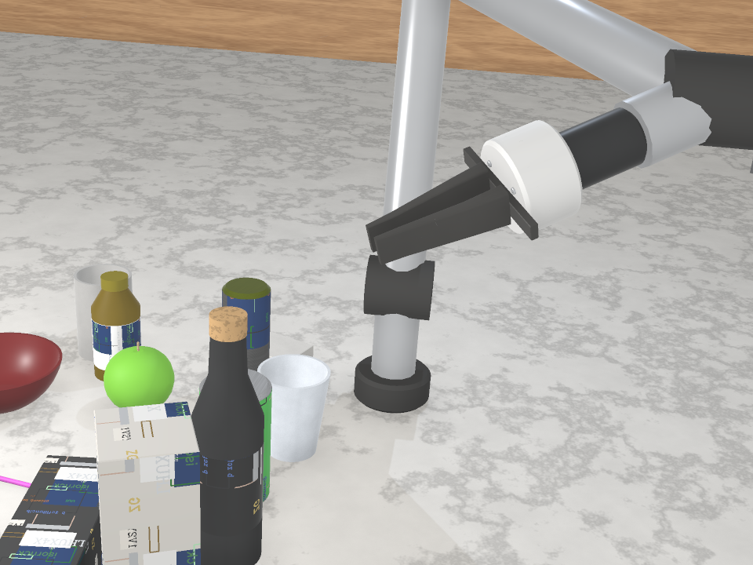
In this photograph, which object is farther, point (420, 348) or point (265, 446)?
point (420, 348)

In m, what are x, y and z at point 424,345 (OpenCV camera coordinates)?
(0.062, 0.082, 1.256)

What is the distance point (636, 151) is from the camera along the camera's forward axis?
0.68 meters

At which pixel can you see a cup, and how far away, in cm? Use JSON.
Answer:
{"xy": [296, 404], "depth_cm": 95.6}

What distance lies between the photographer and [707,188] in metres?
2.01

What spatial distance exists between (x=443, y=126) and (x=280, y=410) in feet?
4.95

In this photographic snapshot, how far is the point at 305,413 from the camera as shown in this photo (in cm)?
96.5

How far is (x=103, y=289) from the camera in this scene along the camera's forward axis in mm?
1092

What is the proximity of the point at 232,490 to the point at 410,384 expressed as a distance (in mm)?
333

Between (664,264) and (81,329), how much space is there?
930 millimetres

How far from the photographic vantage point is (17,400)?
1.01 meters

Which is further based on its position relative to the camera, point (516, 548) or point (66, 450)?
point (66, 450)

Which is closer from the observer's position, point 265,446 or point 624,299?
point 265,446

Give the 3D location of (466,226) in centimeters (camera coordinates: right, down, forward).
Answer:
(6.1, -3.8, 66.2)

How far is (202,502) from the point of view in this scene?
80.6 cm

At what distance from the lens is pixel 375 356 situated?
1096 millimetres

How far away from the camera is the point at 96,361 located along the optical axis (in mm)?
1116

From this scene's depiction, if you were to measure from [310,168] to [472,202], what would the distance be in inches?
52.51
